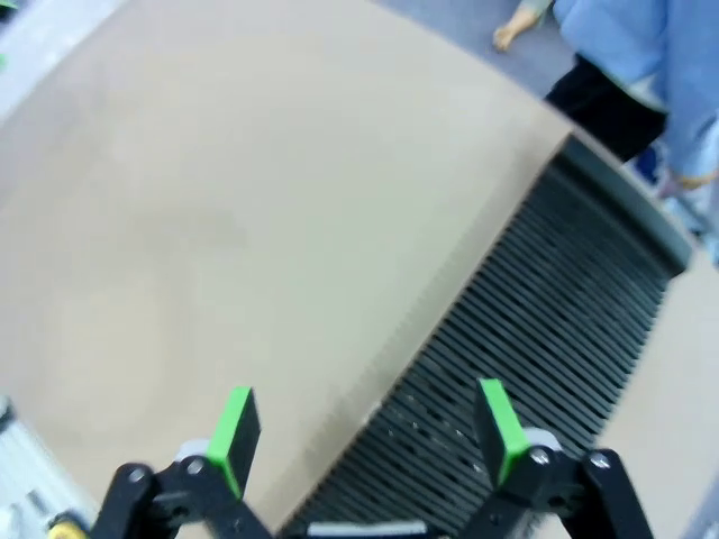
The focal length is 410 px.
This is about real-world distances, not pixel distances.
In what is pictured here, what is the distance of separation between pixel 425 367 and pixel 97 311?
0.955 feet

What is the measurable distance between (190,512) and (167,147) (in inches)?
13.70

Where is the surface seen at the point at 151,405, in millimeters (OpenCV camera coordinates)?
(-178, 110, 304)

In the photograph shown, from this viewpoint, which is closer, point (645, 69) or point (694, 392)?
point (694, 392)

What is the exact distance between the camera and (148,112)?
0.35m

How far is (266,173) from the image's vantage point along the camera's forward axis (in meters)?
0.35

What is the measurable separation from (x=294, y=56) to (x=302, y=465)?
0.38 meters

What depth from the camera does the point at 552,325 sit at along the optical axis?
0.31 metres

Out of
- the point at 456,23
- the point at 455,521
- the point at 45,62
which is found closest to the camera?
the point at 455,521

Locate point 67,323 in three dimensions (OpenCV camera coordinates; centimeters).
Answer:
(-27.6, 4.4, 31.3)

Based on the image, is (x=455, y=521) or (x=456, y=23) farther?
(x=456, y=23)

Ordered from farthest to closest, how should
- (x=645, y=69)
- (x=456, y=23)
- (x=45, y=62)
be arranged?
(x=456, y=23) > (x=645, y=69) > (x=45, y=62)

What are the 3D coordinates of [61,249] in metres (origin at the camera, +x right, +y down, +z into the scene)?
(-0.295, -0.027, 0.325)

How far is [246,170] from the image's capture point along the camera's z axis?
13.61 inches

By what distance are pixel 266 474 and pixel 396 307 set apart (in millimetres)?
174

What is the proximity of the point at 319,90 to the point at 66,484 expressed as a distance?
59.9cm

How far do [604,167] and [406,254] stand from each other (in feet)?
0.66

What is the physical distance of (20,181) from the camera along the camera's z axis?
1.102 feet

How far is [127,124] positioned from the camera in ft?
1.15

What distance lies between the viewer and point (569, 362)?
0.991 feet

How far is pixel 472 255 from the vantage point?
1.109 feet

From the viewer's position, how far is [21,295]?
0.31m

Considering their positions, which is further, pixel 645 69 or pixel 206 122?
pixel 645 69
